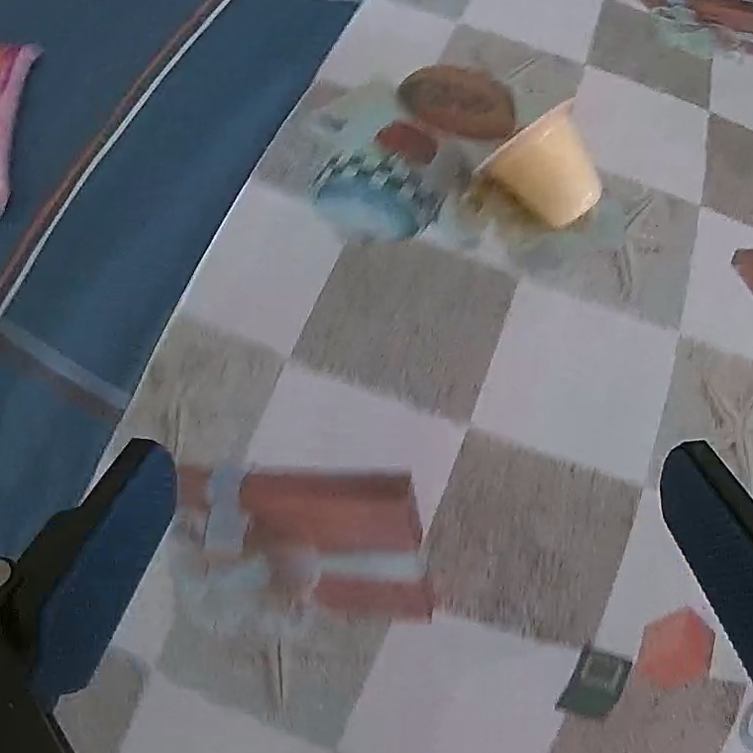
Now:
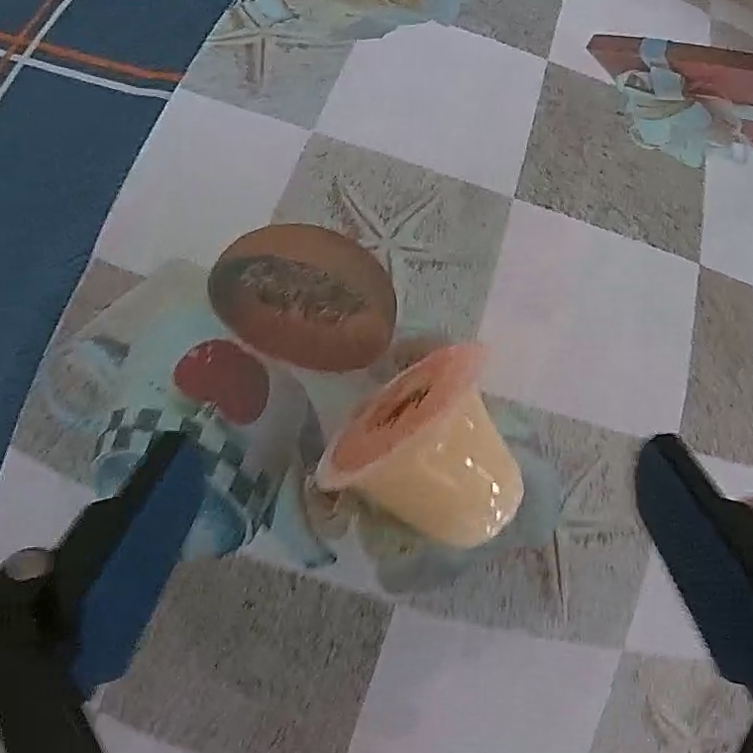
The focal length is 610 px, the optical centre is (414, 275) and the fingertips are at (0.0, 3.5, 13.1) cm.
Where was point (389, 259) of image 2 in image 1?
[511, 87]
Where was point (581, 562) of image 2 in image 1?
[643, 266]
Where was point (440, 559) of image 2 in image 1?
[549, 249]
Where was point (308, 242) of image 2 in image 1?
[461, 75]
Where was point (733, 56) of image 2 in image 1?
[734, 3]
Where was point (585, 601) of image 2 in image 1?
[648, 292]
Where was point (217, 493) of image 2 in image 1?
[400, 203]
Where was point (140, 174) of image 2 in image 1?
[346, 38]
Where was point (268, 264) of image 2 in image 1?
[436, 83]
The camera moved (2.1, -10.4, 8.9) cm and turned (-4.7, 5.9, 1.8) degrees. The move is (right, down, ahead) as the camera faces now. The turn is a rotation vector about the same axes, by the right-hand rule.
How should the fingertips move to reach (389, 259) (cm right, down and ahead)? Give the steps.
Match in image 1: (511, 87)
Lens distortion: small
Corrected for the turn = (511, 87) rotated by (4.7, -5.9, -1.8) degrees = (442, 31)
Parallax in y = 31 - 259 = -228 px
Pixels from centre = 31 - 275 = -244 px
Depth = (focal length * move down - pixels from centre * move ahead) / parallax = (610 * (-10.4) - (-244) * 8.9) / (-228) = (-6344 - (-2171.6)) / (-228) = -4172.4 / (-228) = 18.3 cm
Right of the camera = (x - centre x) * depth / focal length = (389 - 414) * 18.3 / 610 = -0.8 cm
Down from the camera = (y - centre y) * depth / focal length = (259 - 275) * 18.3 / 610 = -0.5 cm
From the fingertips = (right, down, depth) - fingertips = (-0.8, -0.5, 18.3) - (0.0, 3.5, 13.1) = (-0.8, -4.0, 5.2) cm
Is that point where the fingertips would close? no
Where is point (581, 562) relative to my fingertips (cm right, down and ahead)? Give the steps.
Match in image 1: (643, 266)
Lens distortion: too large to triangulate
Depth ≈ 14.9 cm
Right of the camera ≈ 4.5 cm
Down from the camera ≈ 7.8 cm
From the fingertips = (right, down, depth) - fingertips = (4.5, 7.8, 14.9) - (0.0, 3.5, 13.1) = (4.5, 4.3, 1.8) cm
Is that point where the fingertips would close? no
